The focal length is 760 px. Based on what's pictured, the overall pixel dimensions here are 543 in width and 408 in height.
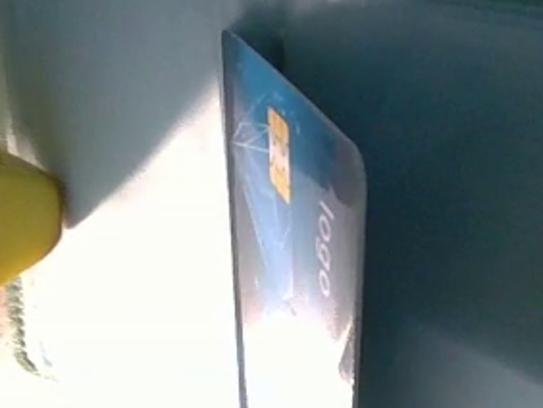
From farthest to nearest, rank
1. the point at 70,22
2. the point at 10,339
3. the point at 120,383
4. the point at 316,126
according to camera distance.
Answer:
the point at 10,339, the point at 120,383, the point at 70,22, the point at 316,126

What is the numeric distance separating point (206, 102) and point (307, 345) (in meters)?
0.045

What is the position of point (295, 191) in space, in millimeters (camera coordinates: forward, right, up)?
(97, 3, 2)

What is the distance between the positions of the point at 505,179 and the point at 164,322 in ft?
0.261

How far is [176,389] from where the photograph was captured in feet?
0.528

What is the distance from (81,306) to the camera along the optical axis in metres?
0.170

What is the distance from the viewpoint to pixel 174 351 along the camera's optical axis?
0.155 meters

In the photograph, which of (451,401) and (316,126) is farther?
(451,401)

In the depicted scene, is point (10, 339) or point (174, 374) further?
point (10, 339)

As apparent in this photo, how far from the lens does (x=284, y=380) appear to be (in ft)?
0.382

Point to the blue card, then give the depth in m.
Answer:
[293, 233], 0.101 m

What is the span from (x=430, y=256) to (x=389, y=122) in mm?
21

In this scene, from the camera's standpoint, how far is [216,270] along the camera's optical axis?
13.8 cm

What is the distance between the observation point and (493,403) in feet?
0.366

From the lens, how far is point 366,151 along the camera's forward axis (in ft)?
0.367

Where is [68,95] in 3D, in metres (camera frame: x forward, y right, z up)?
(0.147, -0.038, 0.021)

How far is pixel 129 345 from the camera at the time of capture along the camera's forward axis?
6.42 inches

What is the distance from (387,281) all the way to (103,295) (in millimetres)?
70
